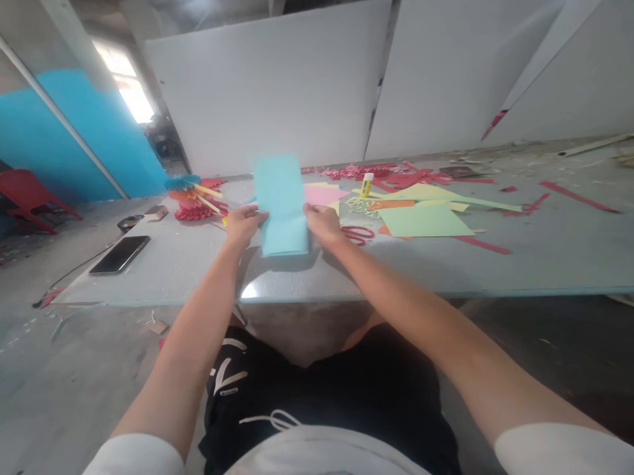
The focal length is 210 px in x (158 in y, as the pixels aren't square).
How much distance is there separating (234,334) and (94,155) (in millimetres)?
3859

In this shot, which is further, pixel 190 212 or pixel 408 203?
pixel 408 203

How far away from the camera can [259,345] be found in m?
0.61

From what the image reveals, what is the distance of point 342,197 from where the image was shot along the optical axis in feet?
2.37

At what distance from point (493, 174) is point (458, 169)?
0.318 feet

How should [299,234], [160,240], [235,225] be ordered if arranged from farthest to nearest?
[160,240] → [299,234] → [235,225]

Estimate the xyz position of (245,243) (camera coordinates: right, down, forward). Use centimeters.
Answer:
(-13.3, 1.4, 37.9)

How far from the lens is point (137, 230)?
52.4cm

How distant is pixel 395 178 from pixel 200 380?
35.74 inches

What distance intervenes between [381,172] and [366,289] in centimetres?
73.5

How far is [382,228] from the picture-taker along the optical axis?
557 mm

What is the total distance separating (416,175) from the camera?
878 millimetres

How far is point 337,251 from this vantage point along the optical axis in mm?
382

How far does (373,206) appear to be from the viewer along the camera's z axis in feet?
2.15

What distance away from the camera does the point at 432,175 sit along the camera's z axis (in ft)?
2.88

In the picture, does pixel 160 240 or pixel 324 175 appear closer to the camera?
pixel 160 240

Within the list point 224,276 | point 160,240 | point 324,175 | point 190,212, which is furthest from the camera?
point 324,175

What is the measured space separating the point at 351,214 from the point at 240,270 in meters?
0.36

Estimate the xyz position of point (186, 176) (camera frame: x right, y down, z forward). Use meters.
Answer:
(-0.401, -0.255, 0.575)

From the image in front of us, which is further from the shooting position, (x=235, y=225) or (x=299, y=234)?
(x=299, y=234)

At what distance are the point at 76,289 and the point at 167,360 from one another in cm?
34.5

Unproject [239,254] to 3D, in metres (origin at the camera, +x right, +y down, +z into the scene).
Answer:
(-0.139, 0.041, 0.359)

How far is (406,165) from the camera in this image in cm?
100.5
